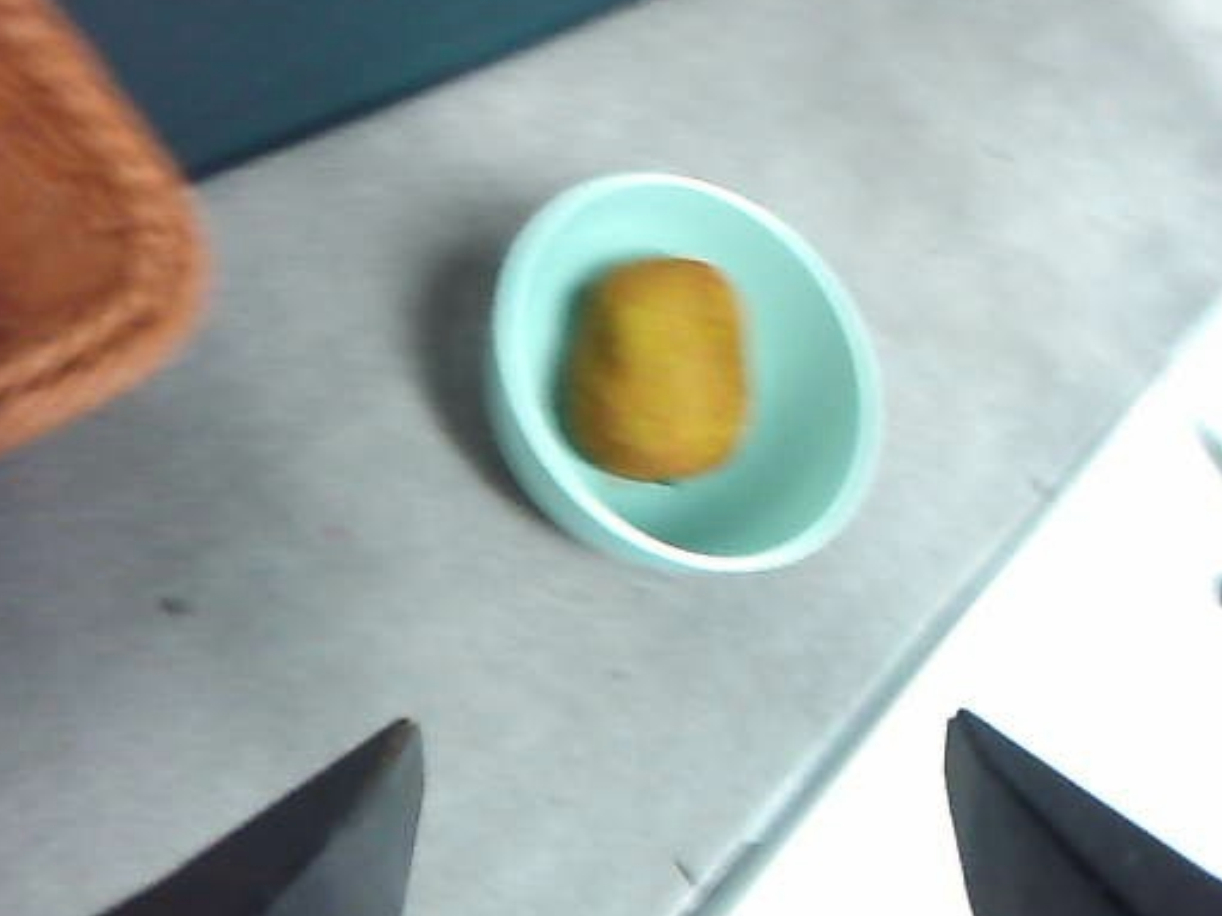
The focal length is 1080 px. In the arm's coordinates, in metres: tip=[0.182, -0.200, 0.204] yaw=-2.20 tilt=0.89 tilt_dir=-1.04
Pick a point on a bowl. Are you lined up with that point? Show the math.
Bowl: at (826, 424)
Going straight down, the gripper lands at: (371, 881)
Gap right in the image ≈ 0.114 m
Gap up in the image ≈ 0.132 m
Image right, in the arm's axes = (cos(yaw), sin(yaw)) = (cos(-2.20), sin(-2.20)) = (-0.589, -0.808)
Image up, in the arm's axes = (-sin(yaw), cos(yaw)) = (0.808, -0.589)
Move = gap right · image right + gap up · image up = 0.114 · (-0.589, -0.808) + 0.132 · (0.808, -0.589) = (0.040, -0.170) m
Goal = tip + move = (0.182, -0.200) + (0.040, -0.170) = (0.222, -0.370) m
Length of the move = √(0.040² + (-0.170)²) = 0.175 m
Lined up (within 0.02 m)? 0.175 ≥ 0.02, so no
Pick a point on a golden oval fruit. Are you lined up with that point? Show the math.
Golden oval fruit: at (658, 367)
Going straight down, the gripper lands at: (371, 881)
Gap right in the image ≈ 0.058 m
Gap up in the image ≈ 0.138 m
Image right, in the arm's axes = (cos(yaw), sin(yaw)) = (cos(-2.20), sin(-2.20)) = (-0.589, -0.808)
Image up, in the arm's axes = (-sin(yaw), cos(yaw)) = (0.808, -0.589)
Move = gap right · image right + gap up · image up = 0.058 · (-0.589, -0.808) + 0.138 · (0.808, -0.589) = (0.077, -0.128) m
Goal = tip + move = (0.182, -0.200) + (0.077, -0.128) = (0.259, -0.328) m
Length of the move = √(0.077² + (-0.128)²) = 0.149 m
Lined up (within 0.02 m)? 0.149 ≥ 0.02, so no
